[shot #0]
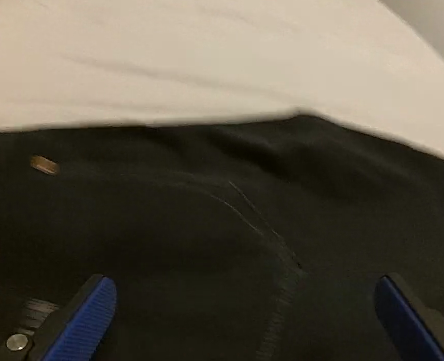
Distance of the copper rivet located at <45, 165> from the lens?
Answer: 15.6 cm
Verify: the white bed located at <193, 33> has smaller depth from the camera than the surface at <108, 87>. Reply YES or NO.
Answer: NO
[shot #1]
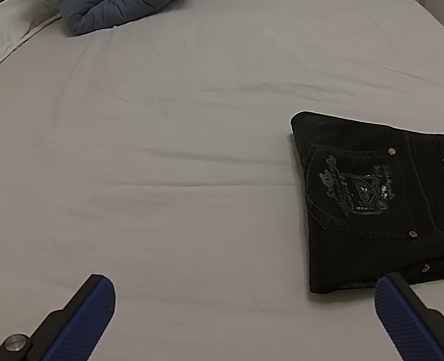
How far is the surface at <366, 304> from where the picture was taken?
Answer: 27.5 cm
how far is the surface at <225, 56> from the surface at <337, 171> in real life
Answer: 38.6 cm
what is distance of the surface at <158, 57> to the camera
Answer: 65.0 cm
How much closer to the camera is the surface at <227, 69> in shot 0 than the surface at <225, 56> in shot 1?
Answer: 31.3 cm
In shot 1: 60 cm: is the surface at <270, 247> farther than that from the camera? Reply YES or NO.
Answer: NO
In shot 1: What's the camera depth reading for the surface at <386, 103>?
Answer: 47.5 cm
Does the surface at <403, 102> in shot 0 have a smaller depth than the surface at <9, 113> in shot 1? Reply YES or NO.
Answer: YES
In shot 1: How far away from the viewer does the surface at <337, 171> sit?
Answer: 35.5 cm
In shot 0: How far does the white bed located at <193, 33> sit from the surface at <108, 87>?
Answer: 14.4 cm
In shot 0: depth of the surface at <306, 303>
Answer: 14.5 cm
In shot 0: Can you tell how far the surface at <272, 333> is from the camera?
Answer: 13.1 cm
